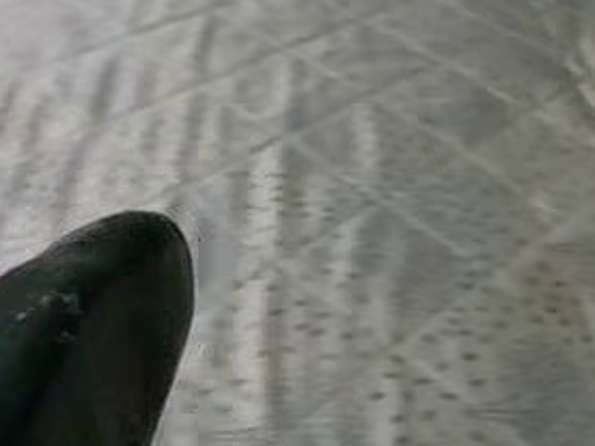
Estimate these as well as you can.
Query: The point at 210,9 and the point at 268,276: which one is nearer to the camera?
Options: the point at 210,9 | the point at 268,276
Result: the point at 268,276
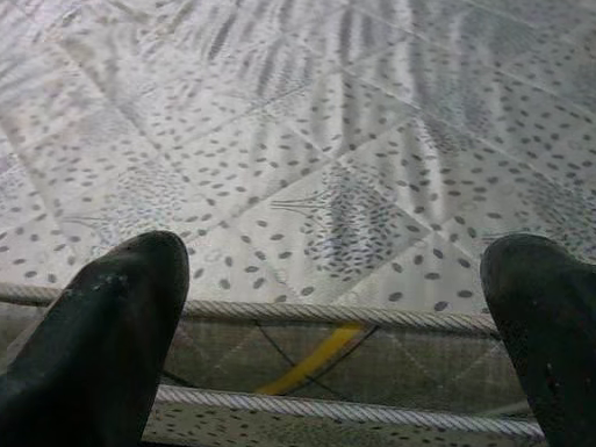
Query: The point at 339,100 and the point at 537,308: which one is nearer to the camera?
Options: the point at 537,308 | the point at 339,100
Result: the point at 537,308
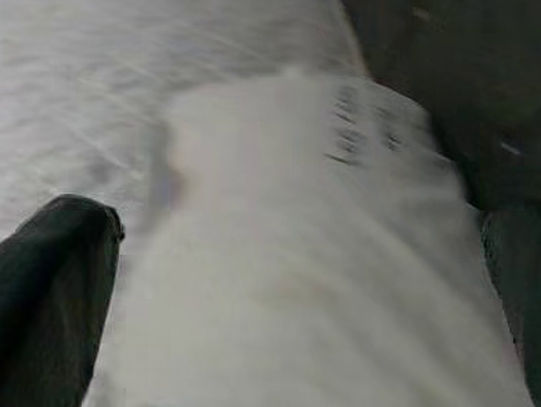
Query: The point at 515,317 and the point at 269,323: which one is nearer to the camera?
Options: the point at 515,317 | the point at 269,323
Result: the point at 515,317
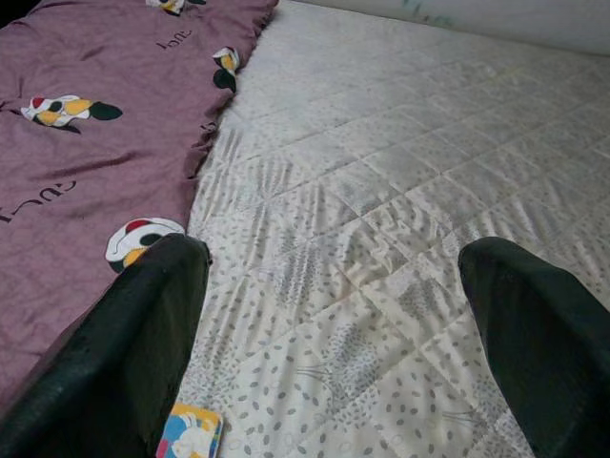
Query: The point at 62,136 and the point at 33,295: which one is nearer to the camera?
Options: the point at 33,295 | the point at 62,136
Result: the point at 33,295
